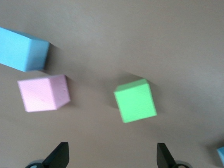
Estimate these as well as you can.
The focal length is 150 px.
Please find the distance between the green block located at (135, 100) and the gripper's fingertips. The green block located at (135, 100) is 11.8 cm away.
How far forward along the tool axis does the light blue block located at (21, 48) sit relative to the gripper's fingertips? The light blue block located at (21, 48): 10.6 cm.
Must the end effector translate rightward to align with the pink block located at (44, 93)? nope
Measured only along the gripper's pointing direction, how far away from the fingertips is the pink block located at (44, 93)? 11.5 cm.
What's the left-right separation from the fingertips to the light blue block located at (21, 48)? From here, 16.5 cm left.
